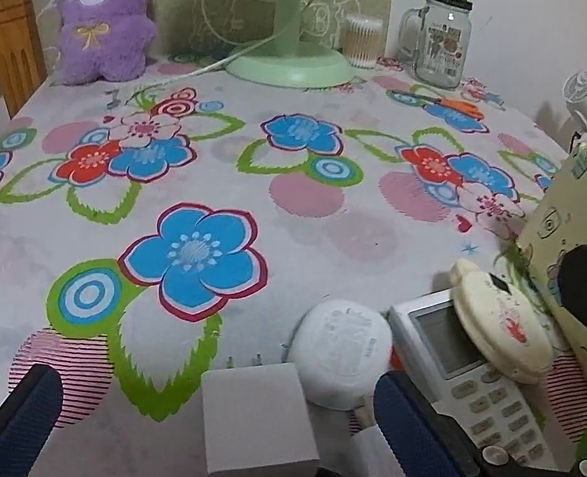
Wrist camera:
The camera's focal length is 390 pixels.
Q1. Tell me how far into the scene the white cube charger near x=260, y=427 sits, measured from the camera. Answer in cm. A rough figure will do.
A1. 13 cm or so.

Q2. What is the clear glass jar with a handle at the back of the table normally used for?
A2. Holding drinks

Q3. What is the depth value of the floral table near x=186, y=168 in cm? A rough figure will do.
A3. The depth is 29 cm.

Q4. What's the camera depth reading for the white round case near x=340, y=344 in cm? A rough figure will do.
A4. That's 17 cm.

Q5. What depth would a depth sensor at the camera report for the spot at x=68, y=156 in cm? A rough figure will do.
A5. Roughly 30 cm.

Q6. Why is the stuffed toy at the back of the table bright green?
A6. It isn't green; it's purple.

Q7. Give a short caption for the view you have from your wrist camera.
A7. Small items on a floral tablecloth

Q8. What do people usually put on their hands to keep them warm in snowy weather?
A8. Gloves or mittens

